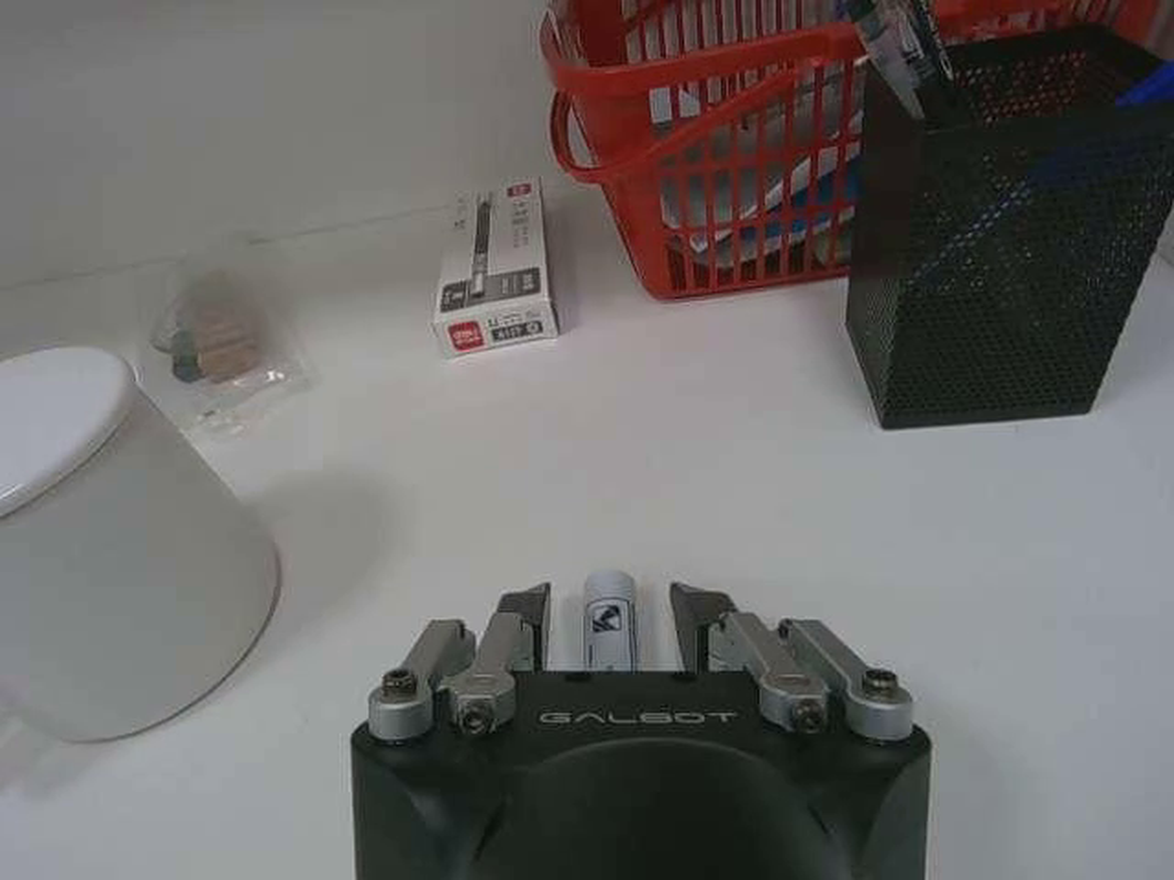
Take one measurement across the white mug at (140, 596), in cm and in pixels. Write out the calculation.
Real span ≈ 10.8 cm
Endpoints: (140, 389), (140, 732)
Span in the image = 732 − 389 = 343 px
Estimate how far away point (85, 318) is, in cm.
47.0
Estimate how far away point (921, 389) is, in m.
0.250
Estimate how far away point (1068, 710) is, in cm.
18.4
